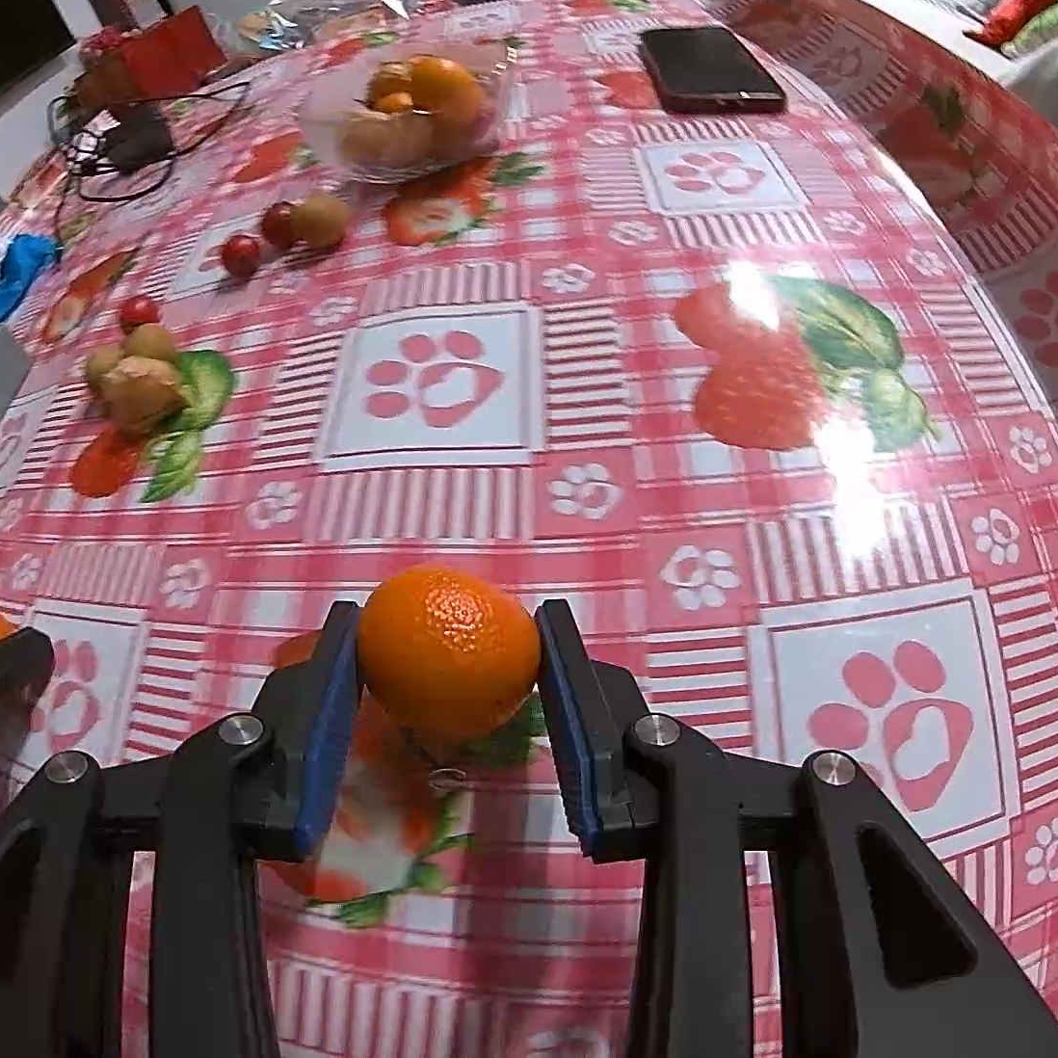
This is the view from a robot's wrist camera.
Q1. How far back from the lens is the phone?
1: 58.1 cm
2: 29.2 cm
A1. 2

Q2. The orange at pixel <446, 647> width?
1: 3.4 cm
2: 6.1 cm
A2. 1

